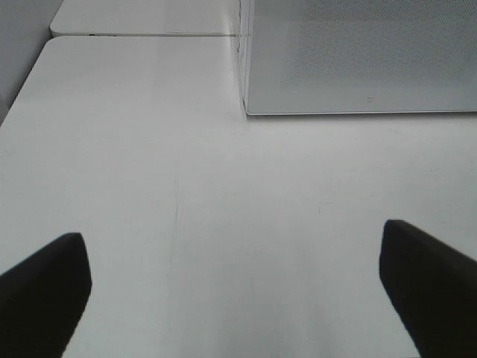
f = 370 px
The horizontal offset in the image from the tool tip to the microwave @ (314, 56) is 10.1 cm to the right.
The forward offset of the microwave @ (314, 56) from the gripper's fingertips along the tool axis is 37.3 cm.
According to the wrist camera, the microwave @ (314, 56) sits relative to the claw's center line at 3.3 cm up.
